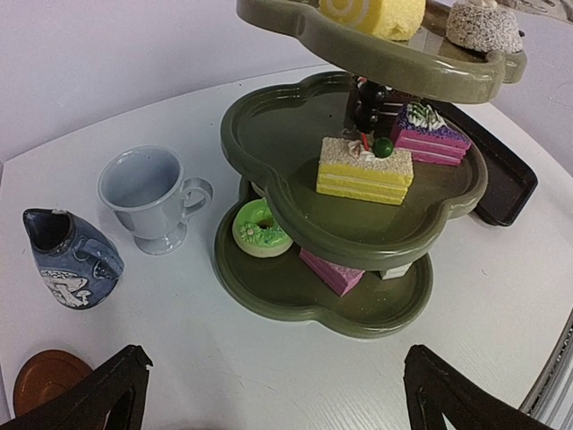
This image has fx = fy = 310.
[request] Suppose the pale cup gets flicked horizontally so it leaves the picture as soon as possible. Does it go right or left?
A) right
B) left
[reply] B
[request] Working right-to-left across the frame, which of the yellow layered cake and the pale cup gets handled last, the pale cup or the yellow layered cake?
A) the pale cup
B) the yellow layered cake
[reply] A
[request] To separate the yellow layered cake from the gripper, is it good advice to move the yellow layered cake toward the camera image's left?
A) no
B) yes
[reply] A
